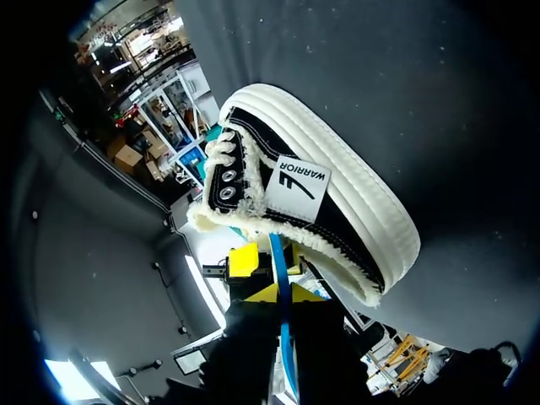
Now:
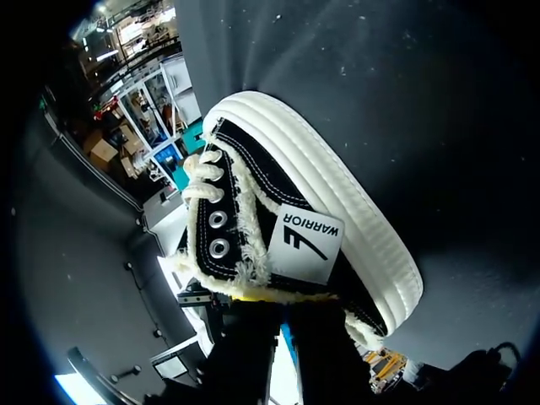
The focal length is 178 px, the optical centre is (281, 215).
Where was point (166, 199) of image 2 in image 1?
[193, 200]
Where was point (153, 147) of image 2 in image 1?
[177, 150]
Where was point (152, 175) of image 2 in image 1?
[178, 177]
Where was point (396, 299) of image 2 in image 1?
[390, 246]
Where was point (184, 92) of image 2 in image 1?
[203, 96]
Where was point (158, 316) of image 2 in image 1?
[183, 313]
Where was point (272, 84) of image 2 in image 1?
[271, 75]
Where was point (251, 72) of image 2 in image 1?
[253, 66]
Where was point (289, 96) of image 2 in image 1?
[284, 82]
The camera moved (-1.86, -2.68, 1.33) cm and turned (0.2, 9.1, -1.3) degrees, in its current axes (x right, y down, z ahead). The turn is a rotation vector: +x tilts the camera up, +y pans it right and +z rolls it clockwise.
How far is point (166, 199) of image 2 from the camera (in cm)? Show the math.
Same point in image 1: (193, 200)
Lens distortion: too large to triangulate
Depth ≈ 325.5 cm
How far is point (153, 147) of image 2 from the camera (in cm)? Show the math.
Same point in image 1: (177, 150)
Lens distortion: too large to triangulate
Depth ≈ 218.8 cm
